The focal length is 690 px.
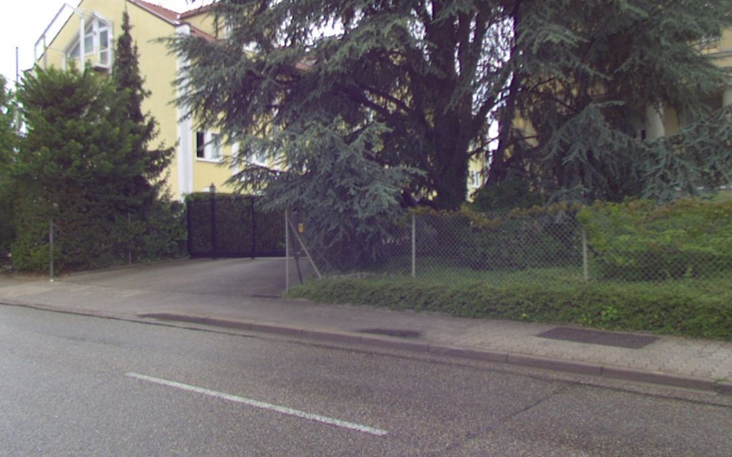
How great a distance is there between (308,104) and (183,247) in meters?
10.5

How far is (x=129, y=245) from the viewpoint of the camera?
65.4ft

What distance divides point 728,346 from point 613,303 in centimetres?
139

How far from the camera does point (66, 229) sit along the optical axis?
18224 millimetres

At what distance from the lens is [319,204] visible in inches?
479

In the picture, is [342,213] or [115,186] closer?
[342,213]

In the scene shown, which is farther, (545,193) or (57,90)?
(57,90)

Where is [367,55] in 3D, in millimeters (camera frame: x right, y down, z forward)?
(19, -2921, 11984)

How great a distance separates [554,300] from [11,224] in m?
15.1

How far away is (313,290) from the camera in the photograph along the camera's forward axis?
12571 millimetres

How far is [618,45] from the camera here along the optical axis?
41.0 feet

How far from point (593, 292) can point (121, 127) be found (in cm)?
1491

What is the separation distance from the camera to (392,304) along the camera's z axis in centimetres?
1142

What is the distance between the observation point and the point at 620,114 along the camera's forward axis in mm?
14634

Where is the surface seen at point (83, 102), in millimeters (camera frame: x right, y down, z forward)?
(-7902, -3430, 18482)

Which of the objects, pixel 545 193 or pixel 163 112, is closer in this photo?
pixel 545 193

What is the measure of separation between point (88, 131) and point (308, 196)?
794 centimetres

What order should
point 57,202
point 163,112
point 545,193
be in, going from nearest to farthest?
point 545,193
point 57,202
point 163,112

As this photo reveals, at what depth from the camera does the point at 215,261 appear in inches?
836

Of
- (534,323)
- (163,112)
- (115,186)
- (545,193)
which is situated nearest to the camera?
(534,323)

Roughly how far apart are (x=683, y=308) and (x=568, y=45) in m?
4.13

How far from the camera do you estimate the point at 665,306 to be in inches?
360

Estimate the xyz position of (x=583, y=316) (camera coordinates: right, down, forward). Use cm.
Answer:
(287, 113, 966)
